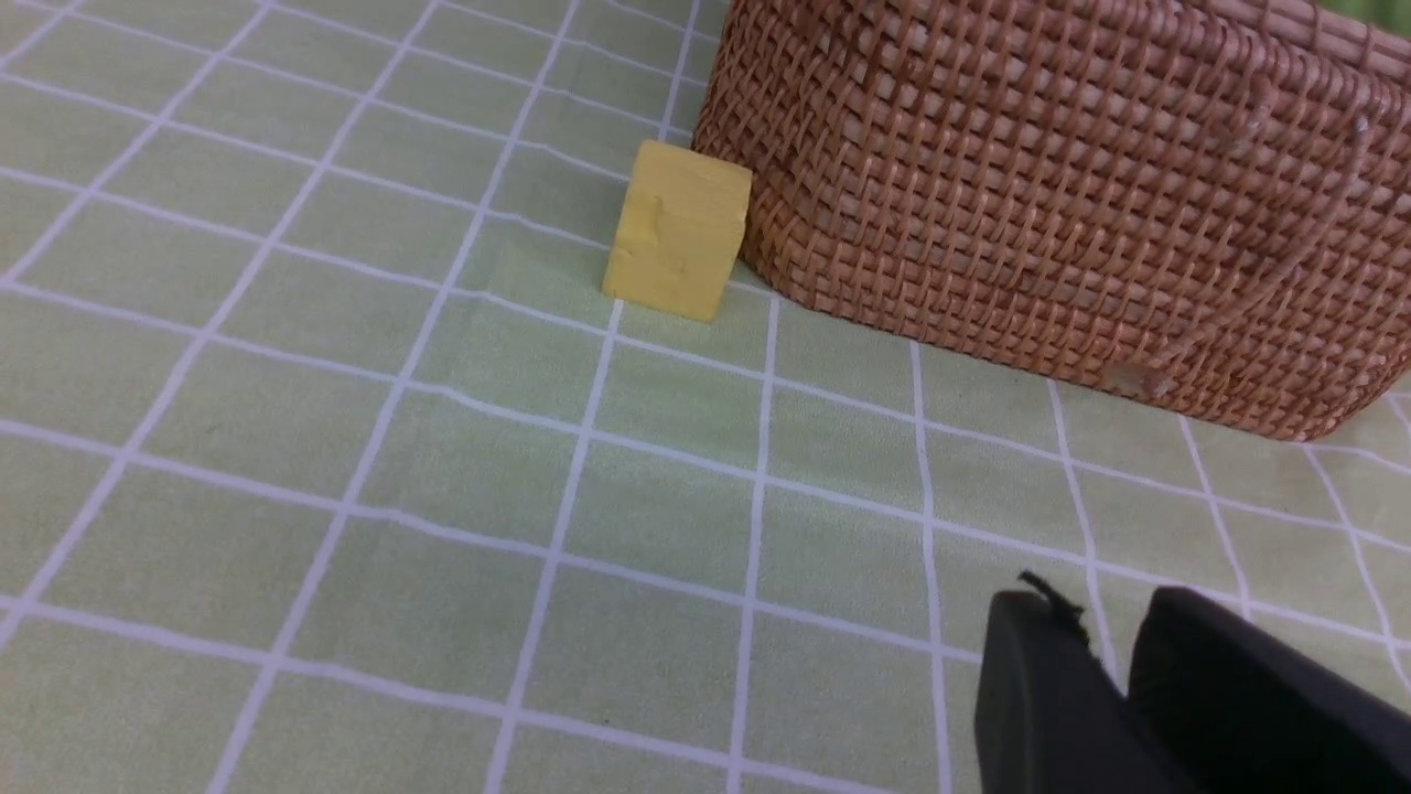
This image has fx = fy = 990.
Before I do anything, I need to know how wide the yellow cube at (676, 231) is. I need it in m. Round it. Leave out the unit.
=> 0.03
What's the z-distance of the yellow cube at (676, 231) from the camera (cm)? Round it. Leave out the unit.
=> 27
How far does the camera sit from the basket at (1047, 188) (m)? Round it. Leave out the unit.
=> 0.27
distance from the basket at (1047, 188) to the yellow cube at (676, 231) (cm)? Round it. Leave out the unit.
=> 10
